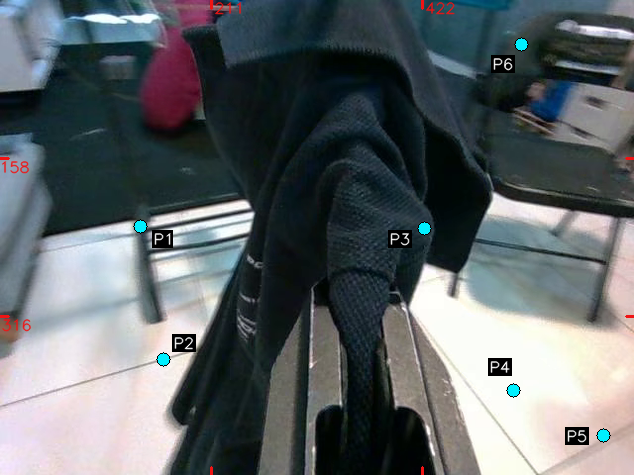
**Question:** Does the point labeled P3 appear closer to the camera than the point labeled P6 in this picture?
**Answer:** yes

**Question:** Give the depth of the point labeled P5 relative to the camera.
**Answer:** around 34.7 in

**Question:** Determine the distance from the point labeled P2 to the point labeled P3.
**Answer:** around 37.3 in

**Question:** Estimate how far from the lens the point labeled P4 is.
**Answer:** around 37.6 in

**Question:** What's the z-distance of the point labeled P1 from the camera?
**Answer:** around 41.4 in

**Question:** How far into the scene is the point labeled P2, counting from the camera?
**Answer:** around 36.0 in

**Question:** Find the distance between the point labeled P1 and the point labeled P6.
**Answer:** around 43.3 in

